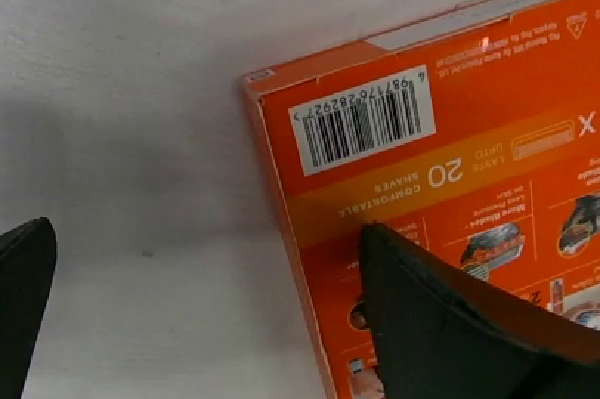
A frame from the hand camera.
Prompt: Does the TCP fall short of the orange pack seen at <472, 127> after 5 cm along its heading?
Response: no

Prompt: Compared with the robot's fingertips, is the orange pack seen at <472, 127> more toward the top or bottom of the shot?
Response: top

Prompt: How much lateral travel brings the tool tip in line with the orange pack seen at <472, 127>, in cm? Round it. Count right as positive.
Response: 7

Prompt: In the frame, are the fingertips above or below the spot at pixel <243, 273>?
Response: above

